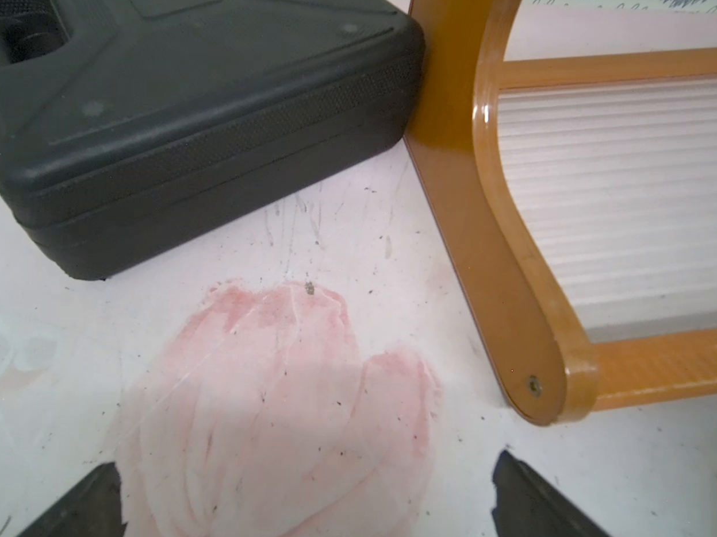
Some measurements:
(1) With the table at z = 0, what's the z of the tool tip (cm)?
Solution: about 4.3 cm
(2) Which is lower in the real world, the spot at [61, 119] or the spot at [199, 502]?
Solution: the spot at [199, 502]
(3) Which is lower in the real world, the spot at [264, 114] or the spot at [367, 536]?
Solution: the spot at [367, 536]
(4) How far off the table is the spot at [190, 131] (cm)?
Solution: about 5.6 cm
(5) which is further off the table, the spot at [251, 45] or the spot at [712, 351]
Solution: the spot at [251, 45]
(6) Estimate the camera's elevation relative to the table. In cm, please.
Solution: about 15.0 cm
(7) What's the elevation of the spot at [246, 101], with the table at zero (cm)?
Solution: about 5.7 cm
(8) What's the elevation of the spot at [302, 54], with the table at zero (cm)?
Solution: about 6.1 cm
